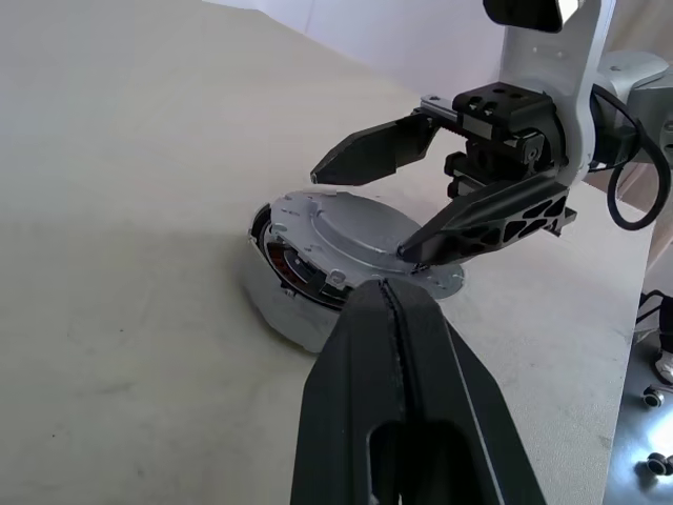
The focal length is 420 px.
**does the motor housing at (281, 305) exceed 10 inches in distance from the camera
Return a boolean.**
false

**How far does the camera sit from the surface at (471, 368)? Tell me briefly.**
About 2.6 inches from the camera.

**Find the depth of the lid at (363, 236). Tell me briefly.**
I'd say 7.2 inches.

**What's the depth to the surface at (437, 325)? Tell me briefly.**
2.8 inches, roughly.

